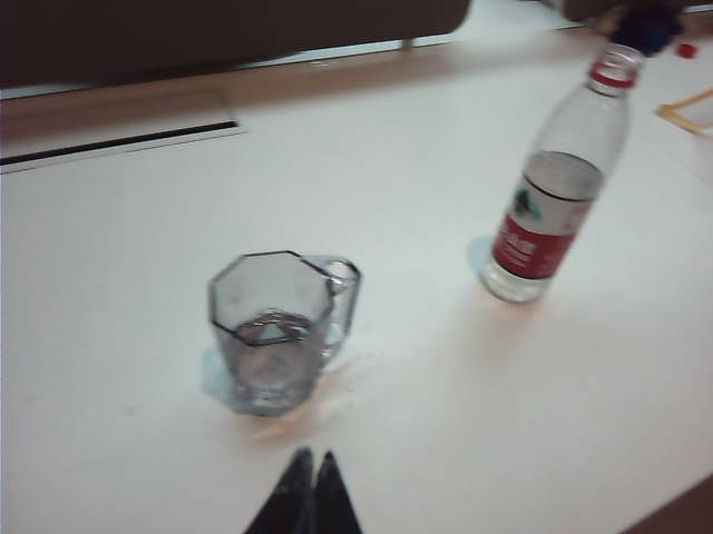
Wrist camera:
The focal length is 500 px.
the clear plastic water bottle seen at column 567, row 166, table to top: 22.0 centimeters
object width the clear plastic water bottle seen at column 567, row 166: 5.9 centimeters
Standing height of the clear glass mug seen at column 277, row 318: 10.4 centimeters
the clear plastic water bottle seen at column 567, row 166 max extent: 22.8 centimeters
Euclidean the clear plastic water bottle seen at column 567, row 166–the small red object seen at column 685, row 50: 77.2 centimeters
